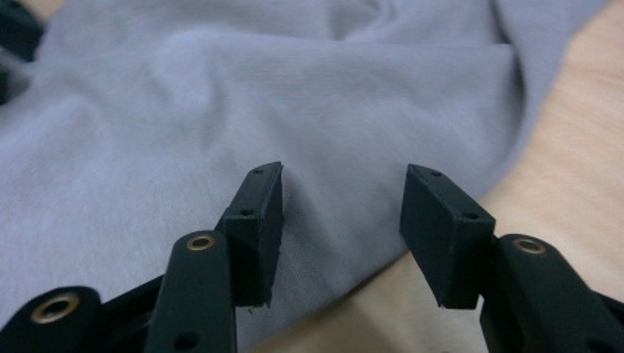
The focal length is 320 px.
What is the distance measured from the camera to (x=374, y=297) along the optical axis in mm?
102

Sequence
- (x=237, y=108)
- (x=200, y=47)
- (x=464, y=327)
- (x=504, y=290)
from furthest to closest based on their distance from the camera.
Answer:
(x=200, y=47) → (x=237, y=108) → (x=464, y=327) → (x=504, y=290)

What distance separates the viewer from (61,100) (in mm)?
134

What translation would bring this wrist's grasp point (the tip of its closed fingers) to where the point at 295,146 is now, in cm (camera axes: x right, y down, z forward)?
(-1.5, -1.7, 0.2)

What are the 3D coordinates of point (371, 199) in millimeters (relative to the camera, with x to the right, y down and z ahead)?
(19, 7, 101)

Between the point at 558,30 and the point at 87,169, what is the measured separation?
0.716 feet

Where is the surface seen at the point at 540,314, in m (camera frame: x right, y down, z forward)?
(0.036, 0.022, 0.050)

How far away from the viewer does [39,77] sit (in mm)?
144

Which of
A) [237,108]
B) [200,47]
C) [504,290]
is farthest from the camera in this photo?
[200,47]

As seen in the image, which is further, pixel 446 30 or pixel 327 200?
pixel 446 30

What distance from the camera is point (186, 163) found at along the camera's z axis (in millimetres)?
113

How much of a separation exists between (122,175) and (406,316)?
10.7cm

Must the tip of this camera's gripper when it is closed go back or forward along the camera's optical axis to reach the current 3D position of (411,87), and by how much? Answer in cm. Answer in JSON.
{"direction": "forward", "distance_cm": 2.2}

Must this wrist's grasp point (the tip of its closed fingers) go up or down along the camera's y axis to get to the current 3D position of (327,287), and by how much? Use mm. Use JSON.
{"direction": "down", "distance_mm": 25}

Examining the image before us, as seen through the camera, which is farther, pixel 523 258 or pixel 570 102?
pixel 570 102

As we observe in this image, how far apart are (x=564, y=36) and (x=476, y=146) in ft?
0.315

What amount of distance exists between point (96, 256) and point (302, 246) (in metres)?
0.062

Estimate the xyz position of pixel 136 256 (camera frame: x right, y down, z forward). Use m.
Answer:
(-0.052, 0.024, 0.094)

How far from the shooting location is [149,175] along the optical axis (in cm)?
11.1

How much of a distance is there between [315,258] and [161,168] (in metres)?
0.064

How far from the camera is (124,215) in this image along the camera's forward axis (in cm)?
10.2

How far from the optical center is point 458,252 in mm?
69

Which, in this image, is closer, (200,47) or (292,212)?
(292,212)

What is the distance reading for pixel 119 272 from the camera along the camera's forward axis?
0.092 m

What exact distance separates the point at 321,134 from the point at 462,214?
6.0 centimetres

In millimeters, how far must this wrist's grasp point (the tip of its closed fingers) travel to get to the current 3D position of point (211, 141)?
50

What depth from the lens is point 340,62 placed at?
0.141m
